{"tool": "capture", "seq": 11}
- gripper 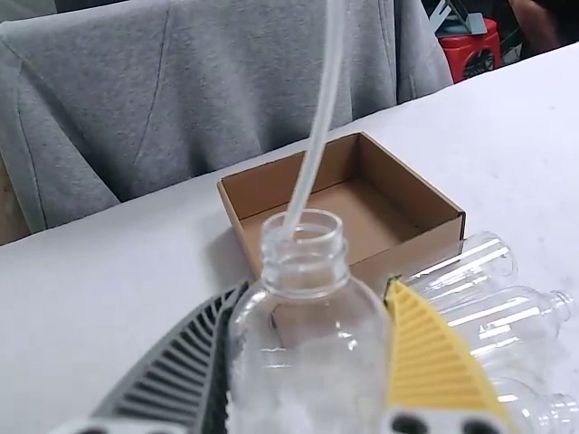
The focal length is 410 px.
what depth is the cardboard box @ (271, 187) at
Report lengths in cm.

Approximately 40.8 cm.

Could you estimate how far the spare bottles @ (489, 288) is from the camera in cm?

That's 30.6 cm.

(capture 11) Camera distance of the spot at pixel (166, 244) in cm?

About 40.8 cm.

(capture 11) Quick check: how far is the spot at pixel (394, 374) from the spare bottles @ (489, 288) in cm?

About 25.3 cm, straight-line.

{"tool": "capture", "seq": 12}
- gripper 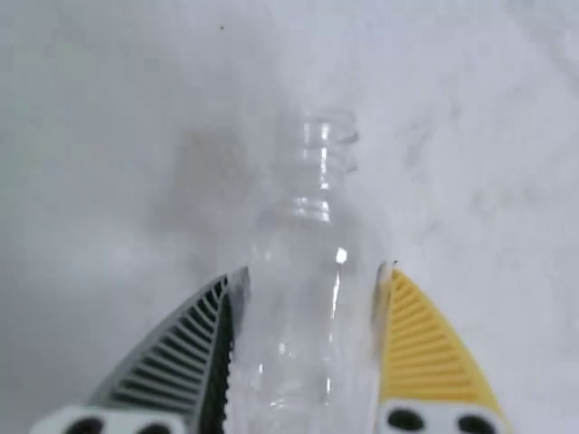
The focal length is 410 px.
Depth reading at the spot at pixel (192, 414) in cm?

8.1 cm from the camera.

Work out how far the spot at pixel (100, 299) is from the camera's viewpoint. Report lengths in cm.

Its depth is about 14.2 cm.

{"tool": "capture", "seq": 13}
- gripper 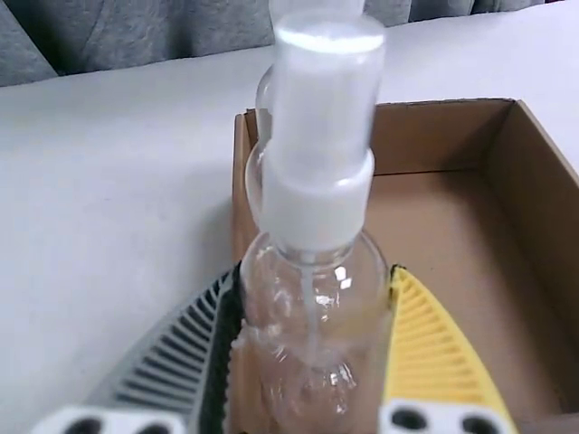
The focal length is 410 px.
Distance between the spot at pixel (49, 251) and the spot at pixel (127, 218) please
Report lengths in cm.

I'd say 4.6 cm.

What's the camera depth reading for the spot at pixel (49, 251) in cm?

Maybe 23.5 cm.

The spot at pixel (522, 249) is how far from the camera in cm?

The depth is 22.2 cm.

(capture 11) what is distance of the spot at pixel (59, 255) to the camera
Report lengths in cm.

About 42.2 cm from the camera.

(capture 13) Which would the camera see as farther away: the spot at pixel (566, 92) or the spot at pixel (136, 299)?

Farther: the spot at pixel (566, 92)

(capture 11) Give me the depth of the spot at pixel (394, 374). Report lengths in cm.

Around 8.9 cm.

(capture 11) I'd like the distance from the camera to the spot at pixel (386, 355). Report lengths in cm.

Estimated at 9.8 cm.

